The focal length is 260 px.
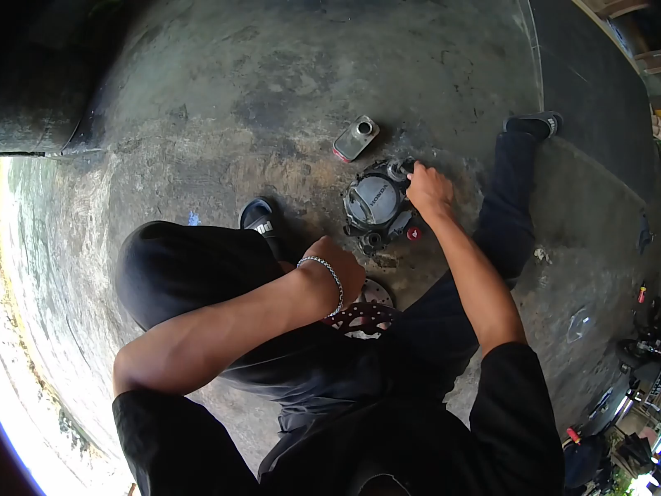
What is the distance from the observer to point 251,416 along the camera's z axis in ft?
2.616

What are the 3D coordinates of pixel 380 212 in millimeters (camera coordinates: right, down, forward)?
(117, -84, 586)

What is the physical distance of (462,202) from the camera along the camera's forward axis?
66.5 centimetres

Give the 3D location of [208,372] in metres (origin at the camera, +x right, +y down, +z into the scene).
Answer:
(-0.122, 0.120, 0.207)

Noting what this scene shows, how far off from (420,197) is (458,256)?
0.141 metres

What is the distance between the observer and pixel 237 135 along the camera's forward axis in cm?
61.4

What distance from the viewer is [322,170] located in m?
0.644

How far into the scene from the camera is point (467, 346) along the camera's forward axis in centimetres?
42.2

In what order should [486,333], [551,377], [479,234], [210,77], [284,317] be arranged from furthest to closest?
[551,377] > [210,77] > [479,234] > [486,333] > [284,317]

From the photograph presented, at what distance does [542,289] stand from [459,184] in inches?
22.53

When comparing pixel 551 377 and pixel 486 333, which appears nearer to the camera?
pixel 486 333

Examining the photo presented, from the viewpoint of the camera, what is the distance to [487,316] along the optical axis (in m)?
0.293

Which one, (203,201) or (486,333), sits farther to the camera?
(203,201)

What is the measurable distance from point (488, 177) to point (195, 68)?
37.89 inches

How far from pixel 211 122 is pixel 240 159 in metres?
0.153

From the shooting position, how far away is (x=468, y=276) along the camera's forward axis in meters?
0.337

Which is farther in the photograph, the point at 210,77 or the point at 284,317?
the point at 210,77

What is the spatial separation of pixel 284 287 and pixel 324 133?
51.3cm

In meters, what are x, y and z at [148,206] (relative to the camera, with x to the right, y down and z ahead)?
(-0.566, -0.126, 0.630)

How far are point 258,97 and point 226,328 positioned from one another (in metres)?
0.625

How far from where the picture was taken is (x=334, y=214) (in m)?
0.661

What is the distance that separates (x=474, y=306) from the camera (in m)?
0.321

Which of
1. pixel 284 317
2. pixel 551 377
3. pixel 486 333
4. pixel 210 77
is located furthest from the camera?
pixel 551 377
